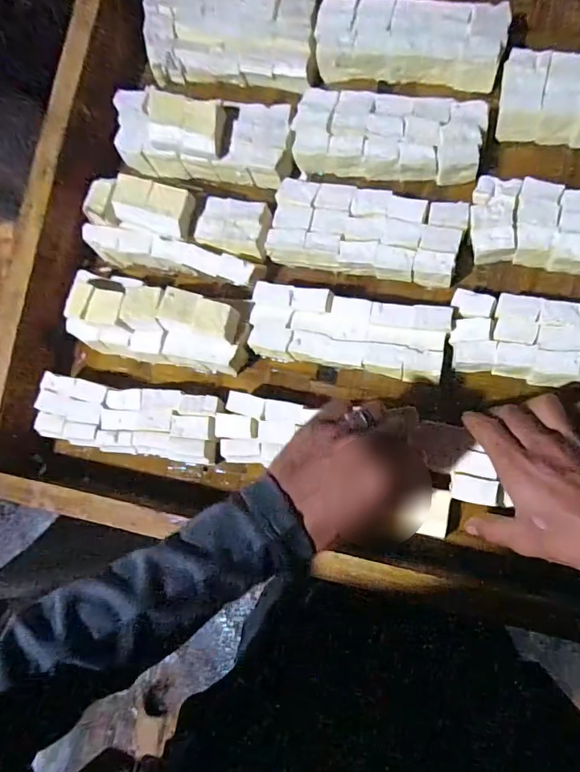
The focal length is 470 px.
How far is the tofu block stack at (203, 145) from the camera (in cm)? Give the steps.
Edges: (116, 132), (291, 155)
Real span ≈ 16.9 cm
Apparent span = √((291 − 116)² + (155 − 132)²) = 177 px
Depth = focal length × real span ÷ apparent span = 470 × 16.9 ÷ 177 = 44.9 cm
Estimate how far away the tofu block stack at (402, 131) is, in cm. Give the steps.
Edges: (292, 131), (482, 146)
Real span ≈ 17.5 cm
Apparent span = √((482 − 292)² + (146 − 131)²) = 191 px
Depth = focal length × real span ÷ apparent span = 470 × 17.5 ÷ 191 = 43.1 cm
